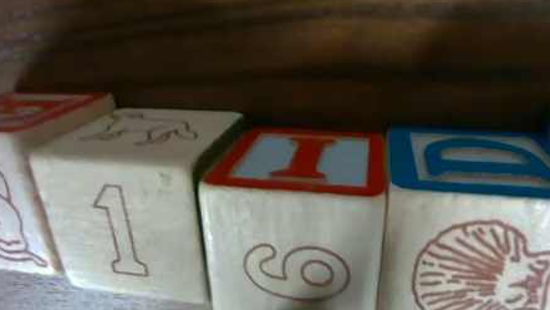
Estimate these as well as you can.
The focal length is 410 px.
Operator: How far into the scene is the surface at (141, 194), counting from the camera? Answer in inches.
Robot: The depth is 2.6in.
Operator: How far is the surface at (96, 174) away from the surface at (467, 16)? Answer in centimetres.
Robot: Around 7.1cm, point to point.
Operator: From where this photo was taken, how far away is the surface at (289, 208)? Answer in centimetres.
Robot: Looks like 6.0cm.
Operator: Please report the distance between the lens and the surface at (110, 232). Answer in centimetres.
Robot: Somewhere near 7.1cm.
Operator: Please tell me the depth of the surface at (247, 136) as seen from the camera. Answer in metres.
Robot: Close to 0.081m.
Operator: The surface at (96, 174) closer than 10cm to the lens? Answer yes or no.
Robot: Yes.
